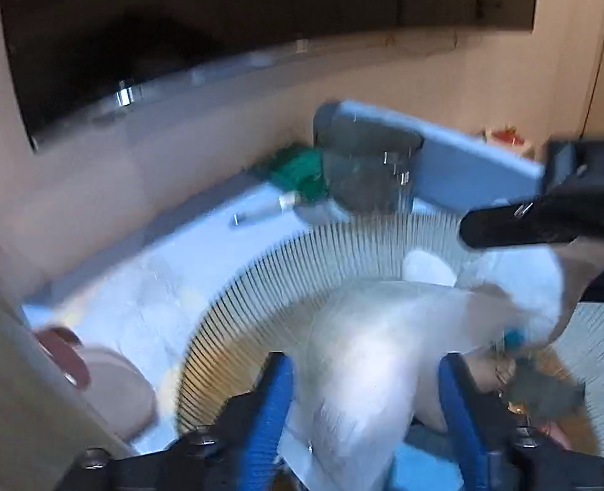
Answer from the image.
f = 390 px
1. How far is the pale blue table located at (146, 283) from me, looking through this camera?
32.7 cm
2. Which one is closer to the lens, pixel (144, 312) or pixel (547, 92), in this image?
Pixel (144, 312)
3. Pixel (229, 139) vs pixel (576, 407), which is nearer the lens?
Pixel (576, 407)
4. camera to pixel (250, 407) longer than camera to pixel (297, 68)? Yes or no?
No
